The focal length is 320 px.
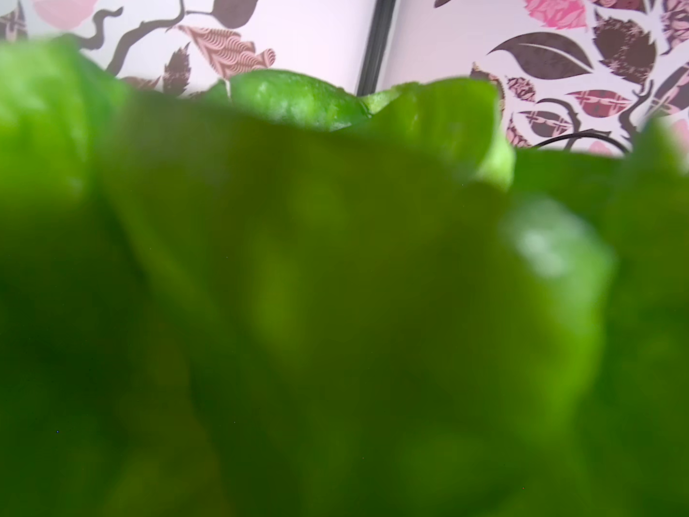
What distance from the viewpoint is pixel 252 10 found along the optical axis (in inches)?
19.18

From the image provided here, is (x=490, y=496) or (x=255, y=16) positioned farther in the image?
(x=255, y=16)

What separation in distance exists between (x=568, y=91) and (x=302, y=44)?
45.5cm

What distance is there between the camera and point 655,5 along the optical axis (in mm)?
427

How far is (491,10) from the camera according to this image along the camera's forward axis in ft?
1.81

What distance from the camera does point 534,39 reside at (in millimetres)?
519

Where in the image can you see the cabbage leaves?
(282,319)

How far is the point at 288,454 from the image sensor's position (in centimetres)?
8.1

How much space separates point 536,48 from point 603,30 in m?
0.09

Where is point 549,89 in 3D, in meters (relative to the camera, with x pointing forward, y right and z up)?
(0.516, 0.337, 0.260)

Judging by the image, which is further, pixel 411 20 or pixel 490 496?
pixel 411 20

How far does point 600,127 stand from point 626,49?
102 mm

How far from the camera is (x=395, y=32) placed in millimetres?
669

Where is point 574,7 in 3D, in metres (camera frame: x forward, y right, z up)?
(0.482, 0.359, 0.367)

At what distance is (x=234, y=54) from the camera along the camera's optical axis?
0.49 metres

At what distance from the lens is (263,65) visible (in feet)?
1.75

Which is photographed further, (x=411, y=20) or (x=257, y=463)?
(x=411, y=20)

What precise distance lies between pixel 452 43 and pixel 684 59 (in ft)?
1.12
